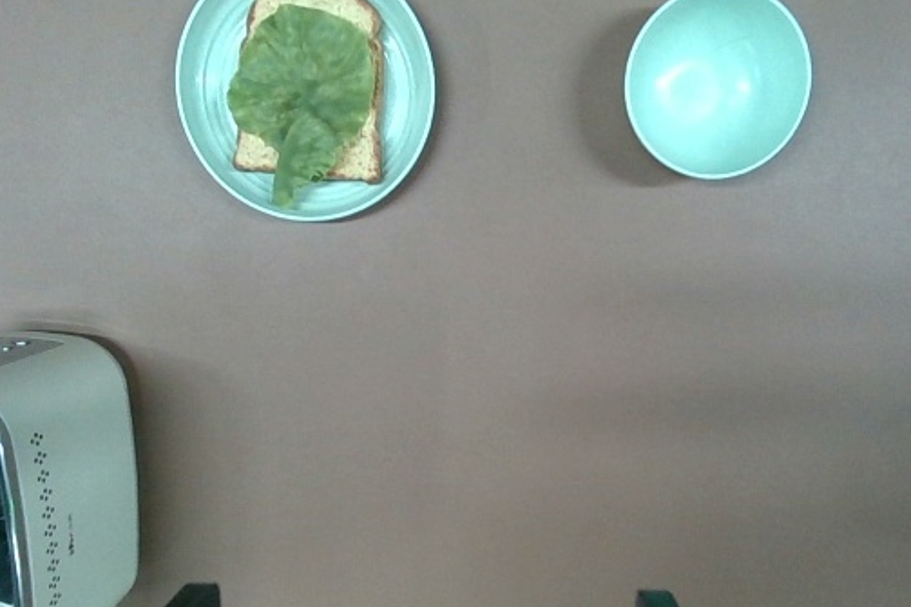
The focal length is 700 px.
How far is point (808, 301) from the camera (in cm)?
59.2
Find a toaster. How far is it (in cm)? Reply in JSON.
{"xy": [9, 426], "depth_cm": 44.6}
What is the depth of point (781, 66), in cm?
51.6
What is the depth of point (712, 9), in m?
0.517
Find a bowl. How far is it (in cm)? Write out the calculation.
Location: (718, 75)
Edges: (625, 80), (810, 80)
Size in the image = 810 - 625 = 185 px
Real size ≈ 13.2 cm
Depth = focal length * real size / size in the image = 700 * 13.2 / 185 = 49.9 cm
